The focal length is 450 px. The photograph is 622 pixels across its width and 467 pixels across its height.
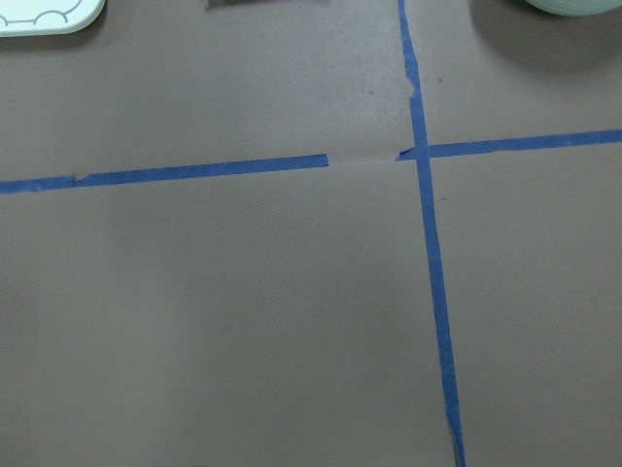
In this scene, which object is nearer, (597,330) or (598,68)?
(597,330)

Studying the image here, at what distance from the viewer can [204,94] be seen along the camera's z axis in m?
0.35

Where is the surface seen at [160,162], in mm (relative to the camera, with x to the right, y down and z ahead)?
(-116, -53, 345)

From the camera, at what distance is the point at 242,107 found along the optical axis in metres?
0.35

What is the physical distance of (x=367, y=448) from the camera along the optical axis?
31.0 centimetres

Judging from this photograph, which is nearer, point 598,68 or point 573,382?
point 573,382

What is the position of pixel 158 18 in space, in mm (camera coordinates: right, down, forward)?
(-125, -173, 366)

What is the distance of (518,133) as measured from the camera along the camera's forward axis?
1.127ft

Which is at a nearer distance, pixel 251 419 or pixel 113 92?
pixel 251 419

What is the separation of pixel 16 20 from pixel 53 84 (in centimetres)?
6.4

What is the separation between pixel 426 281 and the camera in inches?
12.88

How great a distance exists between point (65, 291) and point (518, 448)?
0.34 metres

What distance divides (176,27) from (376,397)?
325mm

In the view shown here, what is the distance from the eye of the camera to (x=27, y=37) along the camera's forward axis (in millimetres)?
365

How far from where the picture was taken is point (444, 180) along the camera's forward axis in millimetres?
339

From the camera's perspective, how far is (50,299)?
330 mm

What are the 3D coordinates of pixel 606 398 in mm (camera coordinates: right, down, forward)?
(205, 116, 312)

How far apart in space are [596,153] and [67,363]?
421 millimetres

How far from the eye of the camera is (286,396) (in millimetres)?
316

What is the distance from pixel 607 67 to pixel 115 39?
0.39 metres

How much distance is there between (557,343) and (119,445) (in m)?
0.32
